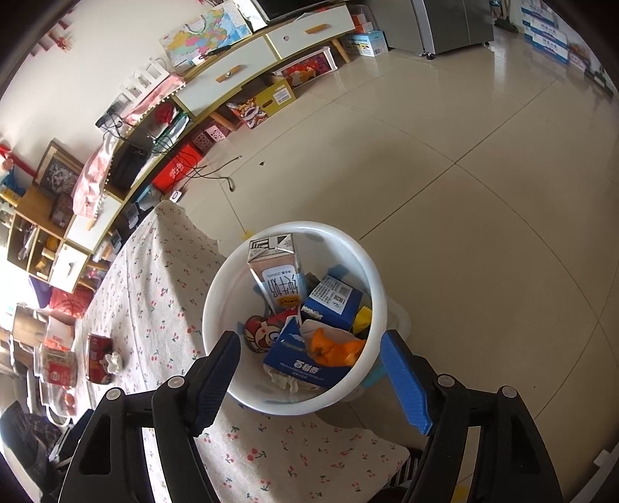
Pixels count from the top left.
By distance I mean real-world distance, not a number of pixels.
need distance the point at (404, 451) to the point at (196, 339)

About 319 mm.

Give me the range from the camera to the point at (160, 176).

It's about 967 mm away.

Tell me how far into the scene the point at (404, 451) sits, measured from the camera.

Somewhere near 252 mm.

Tell me how far into the scene the point at (465, 304) sits, measured from the camera.

Depth: 413 mm.

How much greater is the camera distance to the point at (130, 233) than to the point at (464, 180)?

468 mm more distance.

how much deeper in the frame is the point at (458, 256) than the point at (196, 339)

Approximately 216 mm.

